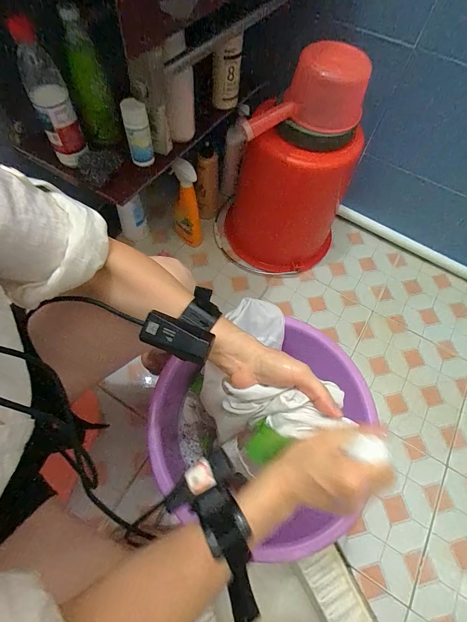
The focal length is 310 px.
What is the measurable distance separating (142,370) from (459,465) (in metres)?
0.820

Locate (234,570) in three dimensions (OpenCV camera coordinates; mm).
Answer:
(1, 212, 252)

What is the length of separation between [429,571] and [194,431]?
583 mm

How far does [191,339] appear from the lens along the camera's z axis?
0.291m

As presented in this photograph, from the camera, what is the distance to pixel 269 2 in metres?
0.539

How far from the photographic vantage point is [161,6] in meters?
0.409

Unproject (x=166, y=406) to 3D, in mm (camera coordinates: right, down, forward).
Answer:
(-161, 230, 746)

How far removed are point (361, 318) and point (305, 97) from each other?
1.982 ft

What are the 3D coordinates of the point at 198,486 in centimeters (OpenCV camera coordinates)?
(-3.4, 16.8, 29.6)

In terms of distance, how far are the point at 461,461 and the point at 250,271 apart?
74.0 centimetres

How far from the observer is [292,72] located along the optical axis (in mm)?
702

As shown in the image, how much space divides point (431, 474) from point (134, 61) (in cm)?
105.5

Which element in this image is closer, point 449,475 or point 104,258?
point 104,258

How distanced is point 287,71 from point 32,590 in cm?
91.8

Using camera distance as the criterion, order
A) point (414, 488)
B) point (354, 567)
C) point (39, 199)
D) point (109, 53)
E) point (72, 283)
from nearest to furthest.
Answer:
point (39, 199)
point (72, 283)
point (109, 53)
point (354, 567)
point (414, 488)

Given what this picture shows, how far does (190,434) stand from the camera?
0.712 metres

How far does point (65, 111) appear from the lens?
1.784 ft

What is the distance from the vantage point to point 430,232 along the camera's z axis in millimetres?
1020

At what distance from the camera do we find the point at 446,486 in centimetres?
73.8

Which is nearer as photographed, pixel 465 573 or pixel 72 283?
pixel 72 283

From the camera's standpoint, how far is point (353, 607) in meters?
0.635

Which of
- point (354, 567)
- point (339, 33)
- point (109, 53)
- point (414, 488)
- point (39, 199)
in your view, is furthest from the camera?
point (414, 488)

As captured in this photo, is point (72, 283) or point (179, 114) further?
point (179, 114)
